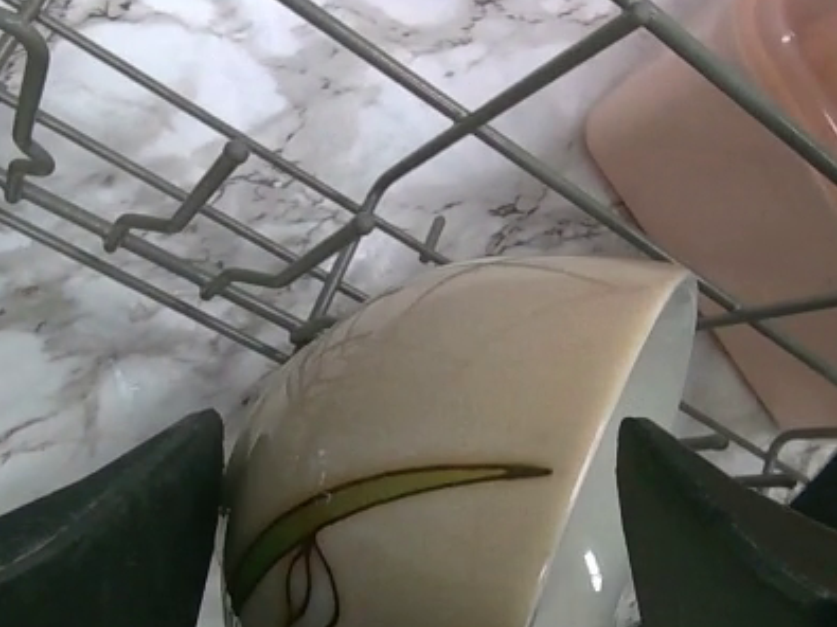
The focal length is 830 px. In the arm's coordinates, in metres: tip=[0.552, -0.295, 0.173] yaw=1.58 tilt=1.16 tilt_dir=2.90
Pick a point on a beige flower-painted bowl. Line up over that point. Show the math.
Beige flower-painted bowl: pixel (431, 572)
Spot straight below the gripper: (420, 435)
Offset right in the image ≈ -0.017 m
Offset up in the image ≈ -0.022 m
Image right, in the arm's axes = (cos(yaw), sin(yaw)) = (cos(1.58), sin(1.58)) = (-0.009, 1.000)
Image up, in the arm's axes = (-sin(yaw), cos(yaw)) = (-1.000, -0.009)
Move = offset right · image right + offset up · image up = -0.017 · (-0.009, 1.000) + (-0.022) · (-1.000, -0.009) = (0.022, -0.017) m
New position = tip + move = (0.552, -0.295) + (0.022, -0.017) = (0.574, -0.312) m
Length of the move = √(0.022² + (-0.017)²) = 0.028 m
Lined up already (within 0.02 m)? 0.028 ≥ 0.02, so no
